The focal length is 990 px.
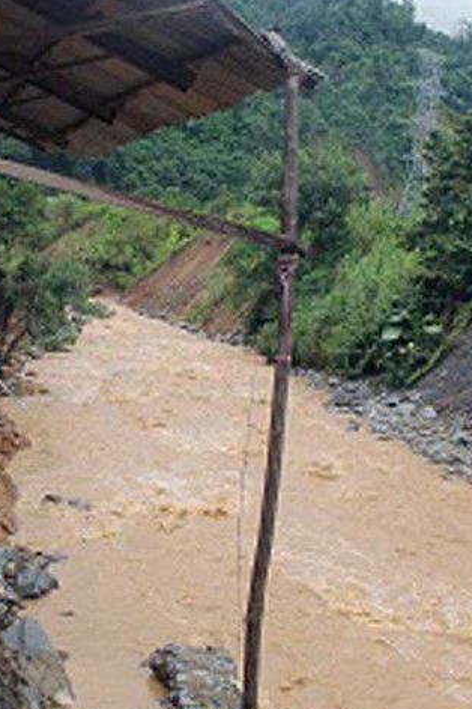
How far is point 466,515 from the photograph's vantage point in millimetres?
12071

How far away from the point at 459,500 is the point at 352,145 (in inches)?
1275

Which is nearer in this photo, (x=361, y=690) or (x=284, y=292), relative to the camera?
(x=284, y=292)

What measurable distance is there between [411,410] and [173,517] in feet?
25.5

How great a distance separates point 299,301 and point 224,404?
23.2ft

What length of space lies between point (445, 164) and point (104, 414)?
8.35 meters

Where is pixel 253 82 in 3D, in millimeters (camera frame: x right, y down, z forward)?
(66, -1094, 4033)

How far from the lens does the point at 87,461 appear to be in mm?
12339

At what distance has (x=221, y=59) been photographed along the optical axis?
382cm

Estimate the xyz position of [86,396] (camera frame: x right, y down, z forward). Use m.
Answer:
(-2.54, 0.72, 16.67)

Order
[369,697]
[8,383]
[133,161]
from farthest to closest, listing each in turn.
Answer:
[133,161] → [8,383] → [369,697]

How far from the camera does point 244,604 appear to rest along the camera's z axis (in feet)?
27.2

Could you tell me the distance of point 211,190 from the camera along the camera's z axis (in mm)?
43339

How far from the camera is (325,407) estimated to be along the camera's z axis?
18.3m

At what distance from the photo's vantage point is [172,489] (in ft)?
38.0

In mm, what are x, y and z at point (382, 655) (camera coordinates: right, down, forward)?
(1154, 2378, 7851)

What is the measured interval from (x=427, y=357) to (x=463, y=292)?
143 cm

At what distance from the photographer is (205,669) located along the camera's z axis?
655 centimetres

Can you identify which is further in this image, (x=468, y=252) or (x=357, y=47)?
(x=357, y=47)

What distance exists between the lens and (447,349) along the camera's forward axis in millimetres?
18618

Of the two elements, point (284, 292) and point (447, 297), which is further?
point (447, 297)

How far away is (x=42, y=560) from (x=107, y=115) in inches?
179

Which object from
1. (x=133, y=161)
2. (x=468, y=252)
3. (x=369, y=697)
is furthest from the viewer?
(x=133, y=161)
